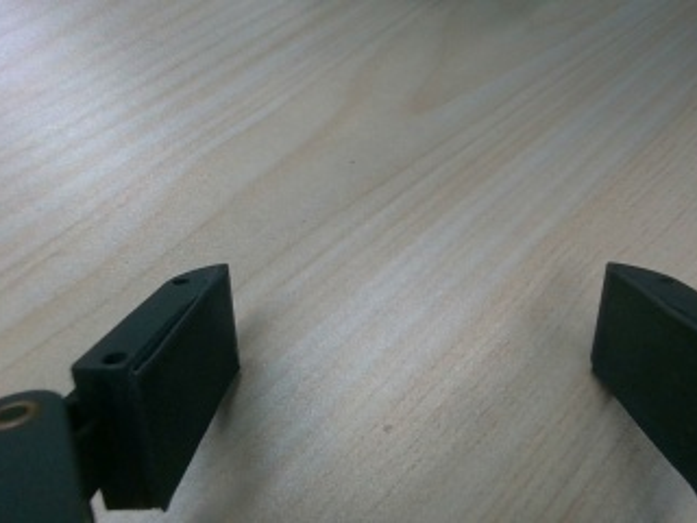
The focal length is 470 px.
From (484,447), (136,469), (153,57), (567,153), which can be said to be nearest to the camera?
(136,469)

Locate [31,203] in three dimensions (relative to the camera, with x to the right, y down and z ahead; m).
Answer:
(-0.084, -0.015, 0.130)

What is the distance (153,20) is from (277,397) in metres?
0.138

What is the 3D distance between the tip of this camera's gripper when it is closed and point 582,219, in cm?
4.9

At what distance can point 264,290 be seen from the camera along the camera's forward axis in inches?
4.52

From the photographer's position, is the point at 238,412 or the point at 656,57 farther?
the point at 656,57

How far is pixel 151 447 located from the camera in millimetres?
64

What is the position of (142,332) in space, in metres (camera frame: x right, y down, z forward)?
(-0.029, 0.010, 0.069)

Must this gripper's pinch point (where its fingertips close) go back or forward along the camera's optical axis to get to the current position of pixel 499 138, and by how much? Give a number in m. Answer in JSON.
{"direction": "forward", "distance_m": 0.022}

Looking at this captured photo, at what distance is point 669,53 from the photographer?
14.9cm

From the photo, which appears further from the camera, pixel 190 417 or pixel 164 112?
pixel 164 112

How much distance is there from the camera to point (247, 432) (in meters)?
0.099

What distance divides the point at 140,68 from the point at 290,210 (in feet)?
0.247

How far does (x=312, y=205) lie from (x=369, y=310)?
1.31 inches

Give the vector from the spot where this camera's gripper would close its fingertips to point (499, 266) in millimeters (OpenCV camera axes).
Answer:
(20, -6, 2)

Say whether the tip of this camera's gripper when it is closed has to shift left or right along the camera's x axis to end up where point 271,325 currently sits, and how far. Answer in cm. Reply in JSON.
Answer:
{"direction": "left", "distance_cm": 3.5}

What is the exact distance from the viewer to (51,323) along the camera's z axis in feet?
0.372

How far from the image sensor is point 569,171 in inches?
5.04

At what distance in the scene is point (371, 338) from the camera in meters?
0.108

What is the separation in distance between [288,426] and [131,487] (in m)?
0.038

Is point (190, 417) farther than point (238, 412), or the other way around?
point (238, 412)

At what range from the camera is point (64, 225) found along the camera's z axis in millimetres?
127

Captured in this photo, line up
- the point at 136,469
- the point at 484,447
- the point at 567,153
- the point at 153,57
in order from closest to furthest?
the point at 136,469 < the point at 484,447 < the point at 567,153 < the point at 153,57

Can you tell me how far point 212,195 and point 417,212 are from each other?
0.180 feet

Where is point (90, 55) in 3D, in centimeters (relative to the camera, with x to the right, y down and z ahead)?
(-8.3, -6.7, 15.8)

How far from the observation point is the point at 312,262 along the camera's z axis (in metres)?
0.118

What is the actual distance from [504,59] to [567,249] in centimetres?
7.1
